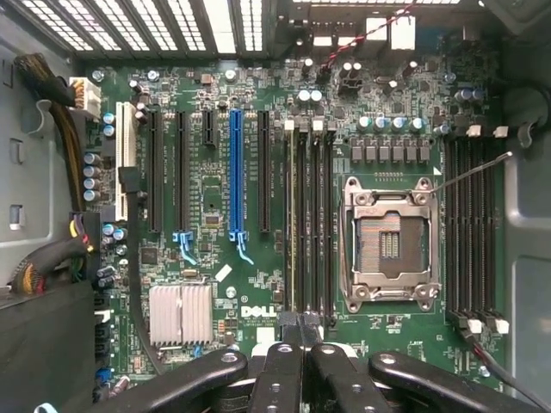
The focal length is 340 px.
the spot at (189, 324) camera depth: 25 cm
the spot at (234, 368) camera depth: 10 cm
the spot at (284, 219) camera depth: 26 cm
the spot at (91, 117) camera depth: 25 cm
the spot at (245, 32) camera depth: 22 cm
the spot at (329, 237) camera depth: 26 cm
